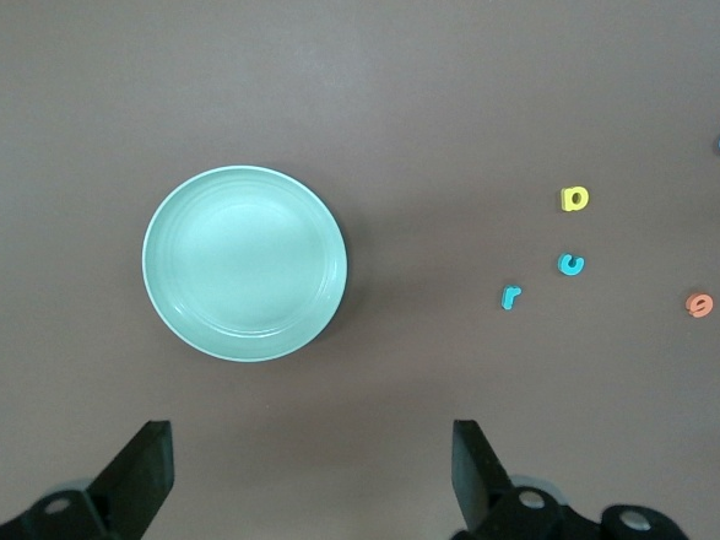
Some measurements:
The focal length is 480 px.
I need to center on the green plate near (245, 263). Shift left or right? Return JSON. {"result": "left"}
please estimate depth for the green plate near (245, 263)
Report lengths in inches. Return JSON. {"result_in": 19.0}
